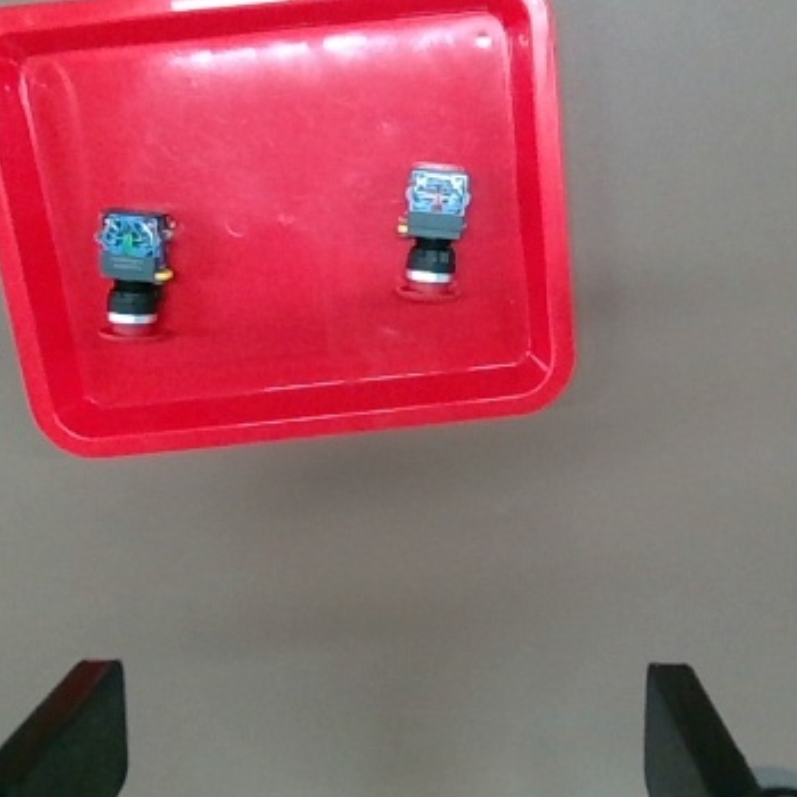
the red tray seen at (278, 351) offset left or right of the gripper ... 94 millimeters left
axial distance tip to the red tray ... 394 millimeters
